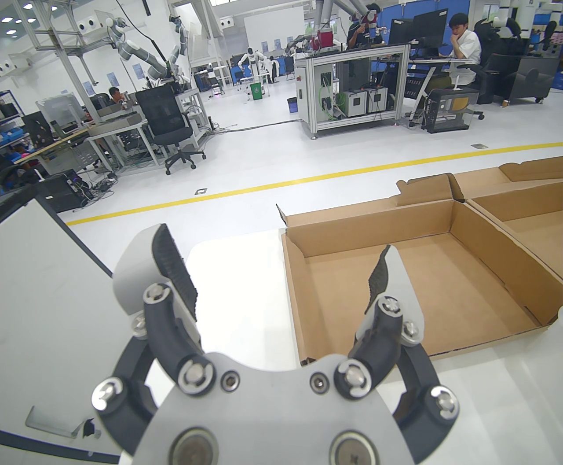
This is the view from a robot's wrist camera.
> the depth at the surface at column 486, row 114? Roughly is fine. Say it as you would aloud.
two hundred sixty-three centimetres
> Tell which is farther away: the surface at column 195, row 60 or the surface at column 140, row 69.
the surface at column 195, row 60
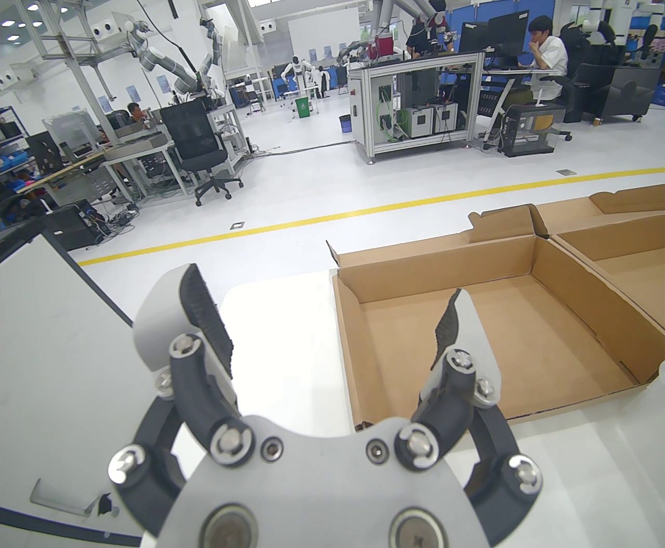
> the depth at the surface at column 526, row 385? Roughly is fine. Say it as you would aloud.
twenty-six centimetres
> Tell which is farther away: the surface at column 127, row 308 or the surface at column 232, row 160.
the surface at column 232, row 160
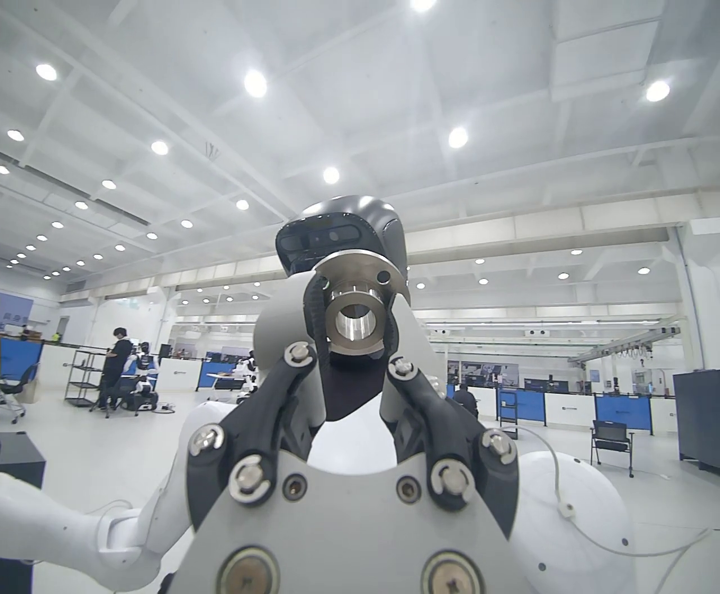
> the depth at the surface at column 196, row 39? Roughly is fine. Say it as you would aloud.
three hundred two centimetres
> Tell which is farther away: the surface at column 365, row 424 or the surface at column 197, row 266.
the surface at column 197, row 266
